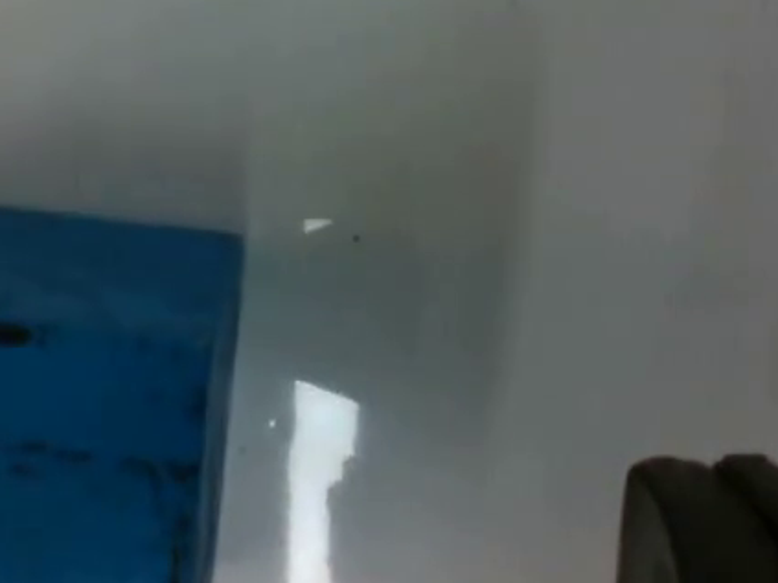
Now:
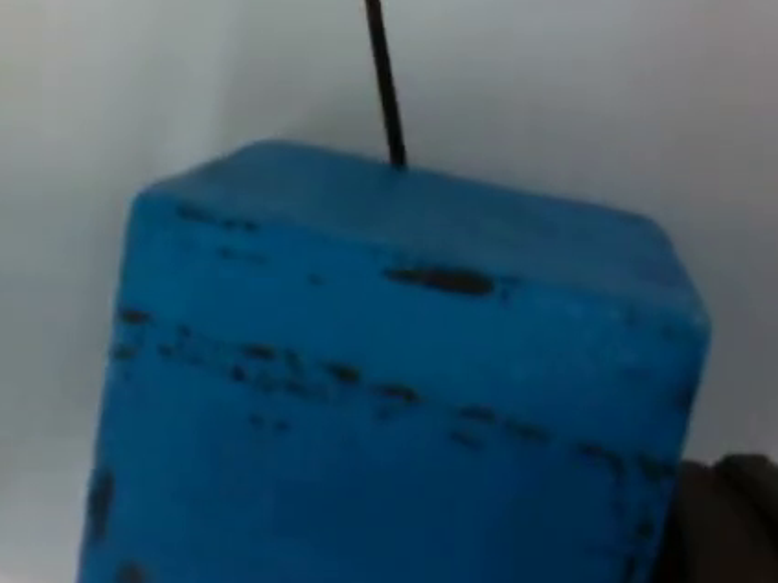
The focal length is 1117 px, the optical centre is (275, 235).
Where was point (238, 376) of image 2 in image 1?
moved
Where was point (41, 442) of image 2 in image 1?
out of view
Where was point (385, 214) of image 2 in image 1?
moved
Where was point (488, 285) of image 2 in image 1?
moved
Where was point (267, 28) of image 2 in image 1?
out of view
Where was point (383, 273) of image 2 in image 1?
moved
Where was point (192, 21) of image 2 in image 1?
out of view
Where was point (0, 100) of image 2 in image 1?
out of view
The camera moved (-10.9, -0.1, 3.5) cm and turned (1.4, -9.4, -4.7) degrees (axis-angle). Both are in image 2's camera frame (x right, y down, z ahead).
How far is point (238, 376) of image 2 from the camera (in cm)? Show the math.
Same point in image 1: it moved, so can't triangulate
Depth ~ 10.1 cm
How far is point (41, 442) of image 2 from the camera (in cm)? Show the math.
Same point in image 1: out of view, so can't triangulate
Depth ~ 16.1 cm
